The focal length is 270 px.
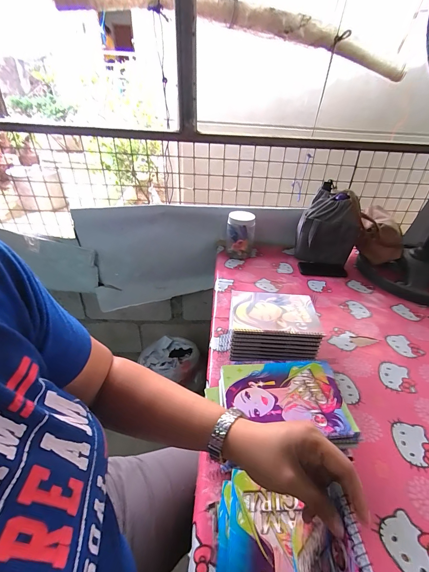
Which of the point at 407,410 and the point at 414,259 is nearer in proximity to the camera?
the point at 407,410

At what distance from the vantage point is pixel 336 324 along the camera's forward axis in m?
0.746

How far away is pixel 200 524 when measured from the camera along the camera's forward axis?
38.3cm

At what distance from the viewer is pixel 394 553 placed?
1.175 feet

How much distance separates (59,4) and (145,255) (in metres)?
1.310

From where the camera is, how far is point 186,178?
41.27 inches

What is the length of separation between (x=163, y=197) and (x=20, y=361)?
0.943m

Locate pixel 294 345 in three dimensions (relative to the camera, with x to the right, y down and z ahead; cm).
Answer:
(17.8, 13.3, 59.8)

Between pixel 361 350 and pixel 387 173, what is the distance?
755mm

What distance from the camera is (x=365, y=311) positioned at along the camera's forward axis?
0.789 metres

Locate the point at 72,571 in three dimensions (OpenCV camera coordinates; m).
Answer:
(-0.100, 0.201, 0.190)

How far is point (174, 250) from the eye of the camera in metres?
1.144

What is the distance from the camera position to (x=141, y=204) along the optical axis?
1073 mm

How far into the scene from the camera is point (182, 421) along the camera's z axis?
1.022 feet

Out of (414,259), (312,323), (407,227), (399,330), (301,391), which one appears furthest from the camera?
(407,227)

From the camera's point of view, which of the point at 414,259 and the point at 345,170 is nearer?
the point at 414,259

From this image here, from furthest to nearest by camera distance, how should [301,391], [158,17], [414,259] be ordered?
1. [158,17]
2. [414,259]
3. [301,391]

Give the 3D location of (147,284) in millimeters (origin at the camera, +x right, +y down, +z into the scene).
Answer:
(-283, -7, 1175)

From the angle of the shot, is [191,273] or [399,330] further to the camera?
[191,273]

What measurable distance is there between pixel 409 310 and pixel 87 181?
1.179 meters

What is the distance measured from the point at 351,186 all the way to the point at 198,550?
116.0 cm

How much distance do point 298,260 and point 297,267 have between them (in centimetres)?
5.8

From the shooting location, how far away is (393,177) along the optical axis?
1037 mm
